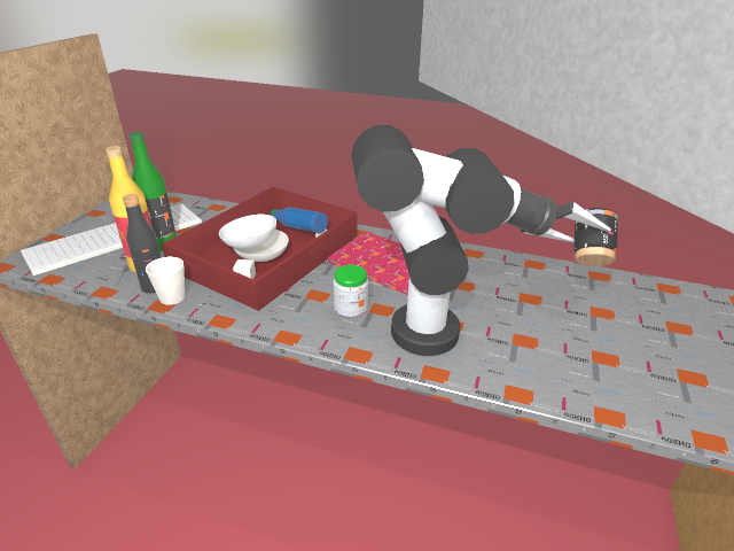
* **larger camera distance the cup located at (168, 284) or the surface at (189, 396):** The surface at (189, 396).
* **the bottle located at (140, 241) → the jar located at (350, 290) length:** 0.47 metres.
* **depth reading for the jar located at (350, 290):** 1.07 metres.
